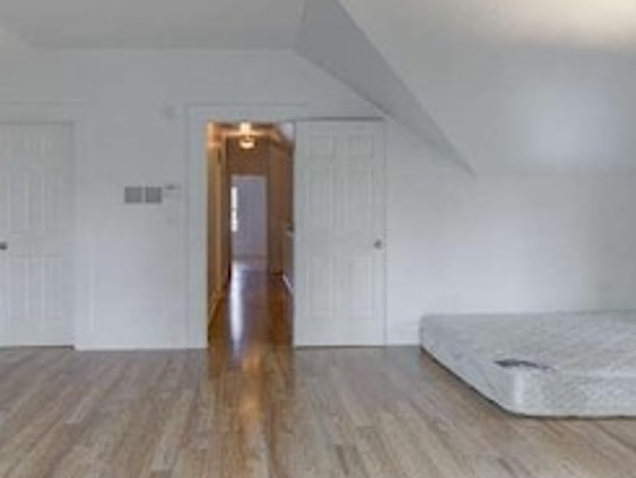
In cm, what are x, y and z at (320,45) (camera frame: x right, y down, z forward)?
(0, -151, 503)

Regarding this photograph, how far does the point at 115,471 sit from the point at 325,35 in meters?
3.21

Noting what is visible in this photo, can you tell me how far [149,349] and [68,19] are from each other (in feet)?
9.04

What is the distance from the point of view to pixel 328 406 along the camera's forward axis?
4104mm

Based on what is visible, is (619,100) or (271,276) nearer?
(619,100)

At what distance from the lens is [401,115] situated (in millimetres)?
5528

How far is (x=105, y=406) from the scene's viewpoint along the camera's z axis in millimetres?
4034

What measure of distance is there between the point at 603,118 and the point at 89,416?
13.9 ft

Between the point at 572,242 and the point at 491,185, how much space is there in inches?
34.6

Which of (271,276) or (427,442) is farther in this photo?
(271,276)

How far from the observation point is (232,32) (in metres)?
5.03

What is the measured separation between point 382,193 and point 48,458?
3.55 m

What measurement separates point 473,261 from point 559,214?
874 mm

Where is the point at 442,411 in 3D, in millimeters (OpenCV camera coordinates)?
(711, 1002, 4035)

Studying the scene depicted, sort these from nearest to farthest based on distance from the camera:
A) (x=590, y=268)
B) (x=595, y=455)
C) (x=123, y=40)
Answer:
(x=595, y=455), (x=123, y=40), (x=590, y=268)

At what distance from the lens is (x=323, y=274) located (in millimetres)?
5791

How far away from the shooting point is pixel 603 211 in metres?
6.06

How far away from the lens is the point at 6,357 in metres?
5.28

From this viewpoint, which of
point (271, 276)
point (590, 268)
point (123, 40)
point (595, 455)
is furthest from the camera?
point (271, 276)

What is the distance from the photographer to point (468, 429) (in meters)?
3.72

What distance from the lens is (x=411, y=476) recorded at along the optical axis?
306cm

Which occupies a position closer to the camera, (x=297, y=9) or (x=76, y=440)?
(x=76, y=440)

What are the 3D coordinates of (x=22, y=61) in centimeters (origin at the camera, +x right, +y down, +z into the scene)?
(-256, -154, 539)
